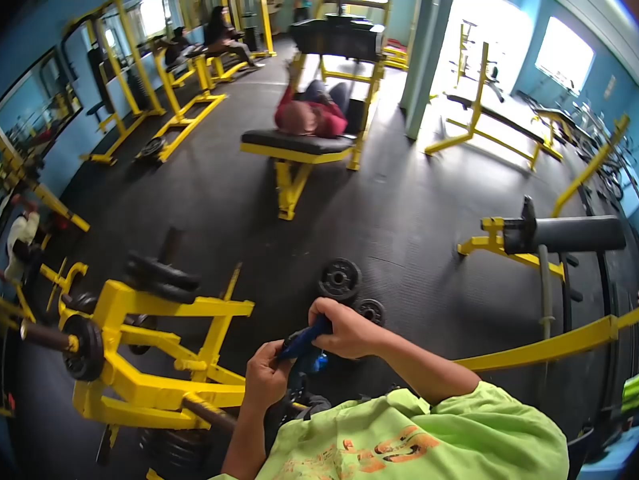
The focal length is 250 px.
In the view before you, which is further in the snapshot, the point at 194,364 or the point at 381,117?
the point at 381,117

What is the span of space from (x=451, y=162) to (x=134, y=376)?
2.414m

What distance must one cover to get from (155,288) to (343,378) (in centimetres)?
177.8

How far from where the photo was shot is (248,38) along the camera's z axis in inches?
104.82

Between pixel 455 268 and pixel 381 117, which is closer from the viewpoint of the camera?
pixel 455 268

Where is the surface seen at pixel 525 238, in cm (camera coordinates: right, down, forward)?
(120.6, -1.3, 106.6)

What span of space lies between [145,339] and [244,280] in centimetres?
79.6

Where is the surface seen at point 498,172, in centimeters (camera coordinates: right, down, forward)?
(169.8, -64.7, 182.2)

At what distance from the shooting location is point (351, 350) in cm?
31.3

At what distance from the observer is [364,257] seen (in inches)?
59.11

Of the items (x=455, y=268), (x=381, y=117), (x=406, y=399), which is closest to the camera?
(x=406, y=399)

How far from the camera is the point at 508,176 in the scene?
1.832m

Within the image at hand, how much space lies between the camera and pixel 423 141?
80.93 inches

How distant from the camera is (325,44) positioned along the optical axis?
1832 mm

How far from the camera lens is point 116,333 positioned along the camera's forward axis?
39.4cm

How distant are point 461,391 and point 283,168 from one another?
4.240 ft

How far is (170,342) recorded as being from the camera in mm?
902

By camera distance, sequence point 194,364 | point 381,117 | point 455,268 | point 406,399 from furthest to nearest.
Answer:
1. point 381,117
2. point 455,268
3. point 194,364
4. point 406,399

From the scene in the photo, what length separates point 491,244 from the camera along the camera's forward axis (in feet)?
4.317

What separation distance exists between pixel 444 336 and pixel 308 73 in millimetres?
2289

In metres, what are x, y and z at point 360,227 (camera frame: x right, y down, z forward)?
(0.276, -0.085, 1.645)

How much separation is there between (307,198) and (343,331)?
4.814 ft
